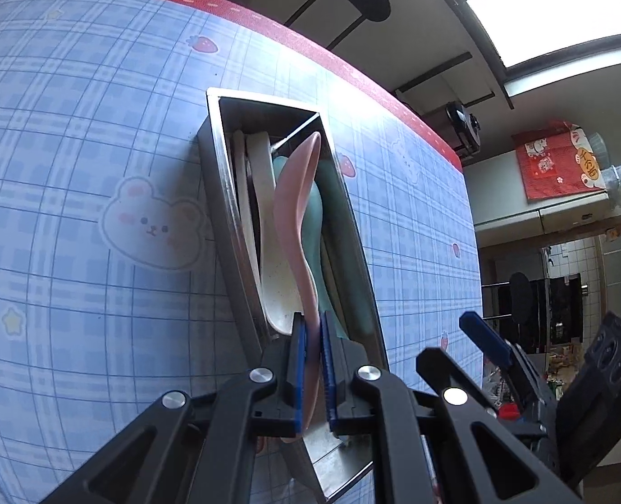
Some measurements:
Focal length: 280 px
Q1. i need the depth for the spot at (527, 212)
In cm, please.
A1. 129.7

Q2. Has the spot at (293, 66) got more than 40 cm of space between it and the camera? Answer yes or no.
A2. no

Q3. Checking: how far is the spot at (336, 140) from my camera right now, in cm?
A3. 26.9

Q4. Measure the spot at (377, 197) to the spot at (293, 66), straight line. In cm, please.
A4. 17.2

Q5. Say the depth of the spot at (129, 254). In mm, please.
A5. 135

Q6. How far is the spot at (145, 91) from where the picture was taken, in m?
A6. 0.149

